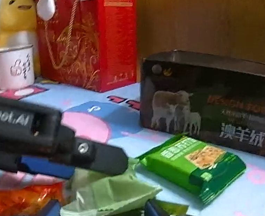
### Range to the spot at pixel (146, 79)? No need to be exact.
0.30 m

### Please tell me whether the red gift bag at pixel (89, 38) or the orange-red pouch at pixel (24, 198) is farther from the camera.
the red gift bag

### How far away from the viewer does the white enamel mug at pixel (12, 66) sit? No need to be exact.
0.47 m

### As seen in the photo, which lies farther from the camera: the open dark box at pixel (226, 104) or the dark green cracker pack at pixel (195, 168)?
the open dark box

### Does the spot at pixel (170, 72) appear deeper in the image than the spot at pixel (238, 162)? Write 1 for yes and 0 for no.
1

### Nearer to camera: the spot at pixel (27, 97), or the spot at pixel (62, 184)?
the spot at pixel (62, 184)

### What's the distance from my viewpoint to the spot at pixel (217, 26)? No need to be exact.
0.43 m

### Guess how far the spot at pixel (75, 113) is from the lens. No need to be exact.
0.36 m

